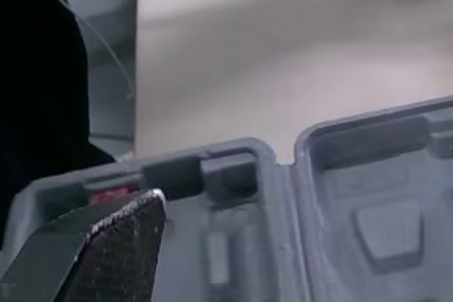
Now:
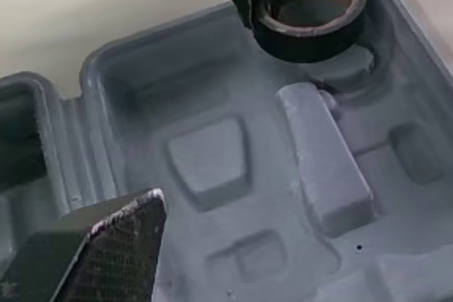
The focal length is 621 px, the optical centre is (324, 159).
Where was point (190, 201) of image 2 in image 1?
[368, 263]
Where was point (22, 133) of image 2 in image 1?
[243, 186]
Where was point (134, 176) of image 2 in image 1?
[329, 237]
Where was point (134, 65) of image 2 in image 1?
[337, 144]
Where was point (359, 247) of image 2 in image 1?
out of view
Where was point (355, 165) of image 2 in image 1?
out of view
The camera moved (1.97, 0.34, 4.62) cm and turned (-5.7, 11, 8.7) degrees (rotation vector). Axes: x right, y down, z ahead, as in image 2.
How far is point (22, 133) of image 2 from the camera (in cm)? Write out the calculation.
In image 1: (243, 186)
Lens distortion: small
Without the rotation = (243, 186) rotated by (5.7, -11, -8.7) degrees = (118, 146)
Parallax in x = 118 - 22 = 96 px
Pixels from centre = 118 - 324 = -206 px
Depth = (focal length * move right - pixels from centre * move ahead) / parallax = (621 * 1.97 - (-206) * 4.62) / 96 = (1223.37 - (-951.72)) / 96 = 2175.09 / 96 = 22.7 cm
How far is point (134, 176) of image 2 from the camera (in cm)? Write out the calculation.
In image 1: (329, 237)
Lens distortion: small
Without the rotation = (329, 237) rotated by (5.7, -11, -8.7) degrees = (216, 183)
Parallax in x = 216 - 134 = 82 px
Pixels from centre = 216 - 324 = -108 px
Depth = (focal length * move right - pixels from centre * move ahead) / parallax = (621 * 1.97 - (-108) * 4.62) / 82 = (1223.37 - (-498.96)) / 82 = 1722.33 / 82 = 21.0 cm
